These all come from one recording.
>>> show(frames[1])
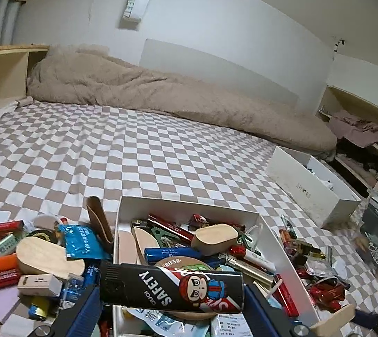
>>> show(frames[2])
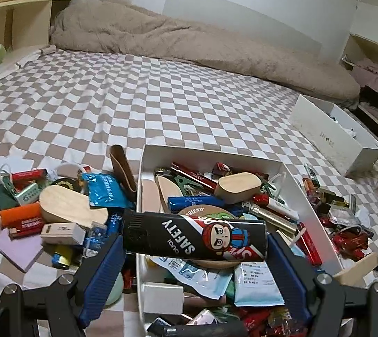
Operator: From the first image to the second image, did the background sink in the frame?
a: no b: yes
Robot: a
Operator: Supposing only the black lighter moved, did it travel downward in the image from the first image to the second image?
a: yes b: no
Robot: b
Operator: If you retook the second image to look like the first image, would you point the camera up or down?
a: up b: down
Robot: a
